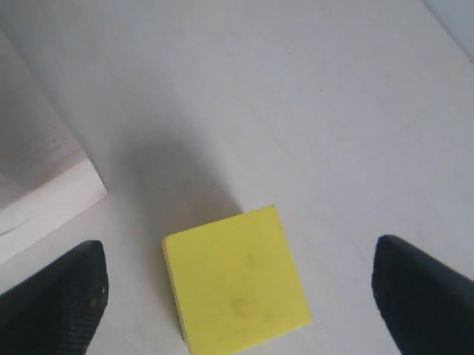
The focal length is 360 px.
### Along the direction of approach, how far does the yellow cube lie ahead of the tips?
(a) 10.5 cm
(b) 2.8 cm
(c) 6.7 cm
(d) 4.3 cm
d

